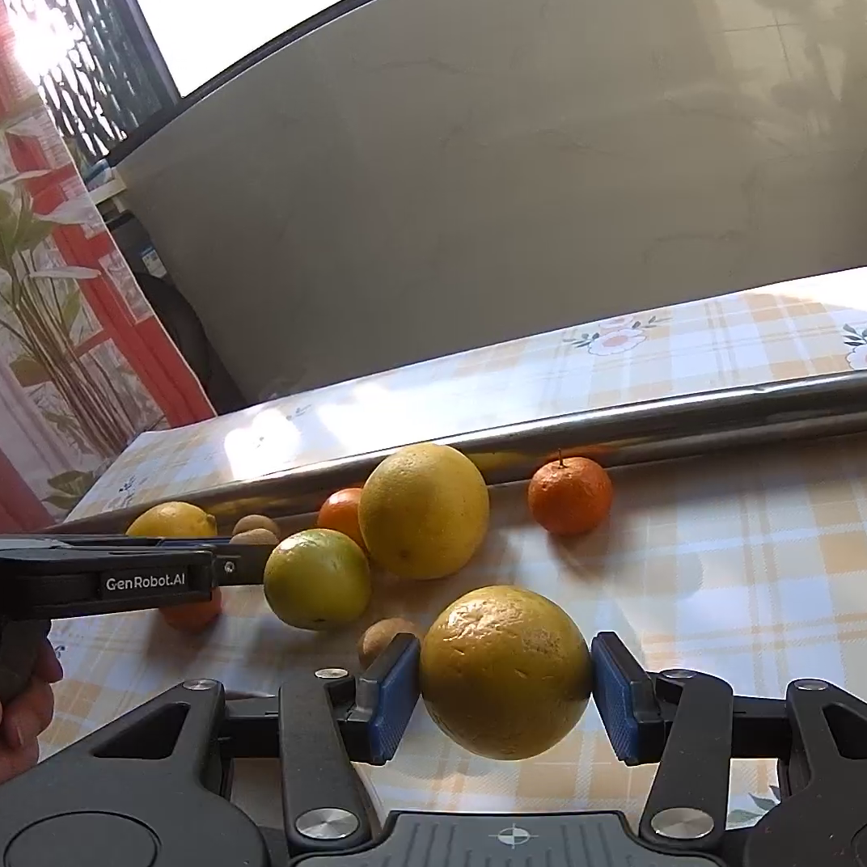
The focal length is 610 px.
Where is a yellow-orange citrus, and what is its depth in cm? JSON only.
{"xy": [504, 673], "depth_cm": 12.1}
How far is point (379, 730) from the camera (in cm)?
9.4
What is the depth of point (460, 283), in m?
1.412
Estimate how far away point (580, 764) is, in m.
0.180
